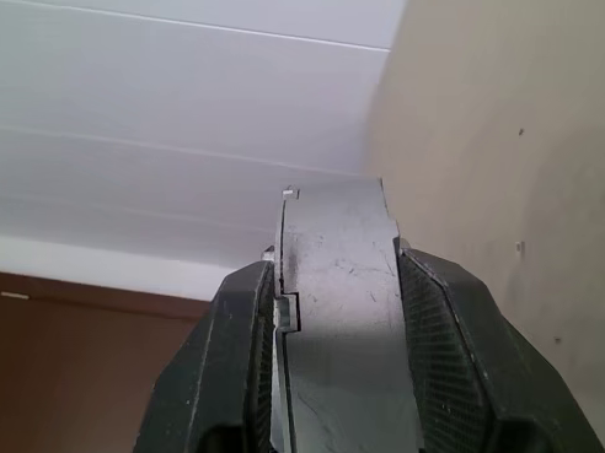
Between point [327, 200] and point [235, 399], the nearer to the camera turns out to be point [235, 399].
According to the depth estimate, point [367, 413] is 3.5 in from the camera.
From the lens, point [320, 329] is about 3.7 in away.
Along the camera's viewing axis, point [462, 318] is 2.8 in out.
